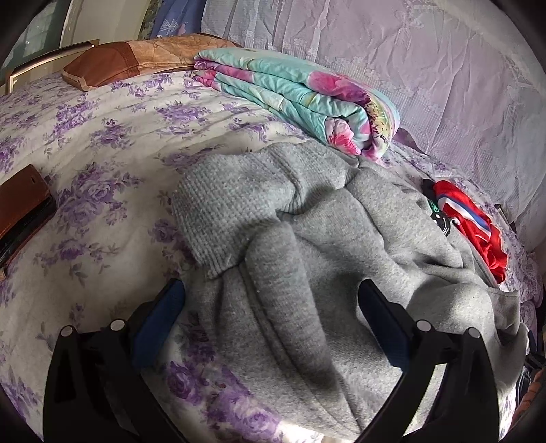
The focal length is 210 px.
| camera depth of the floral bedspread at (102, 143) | 142 mm |
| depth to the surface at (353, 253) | 93 mm |
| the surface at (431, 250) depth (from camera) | 138 mm |
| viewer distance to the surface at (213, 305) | 67 mm |
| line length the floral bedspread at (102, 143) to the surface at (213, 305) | 192 mm |
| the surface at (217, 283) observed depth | 69 mm |
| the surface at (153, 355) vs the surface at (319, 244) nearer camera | The surface at (153, 355) |
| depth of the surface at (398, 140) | 553 mm |
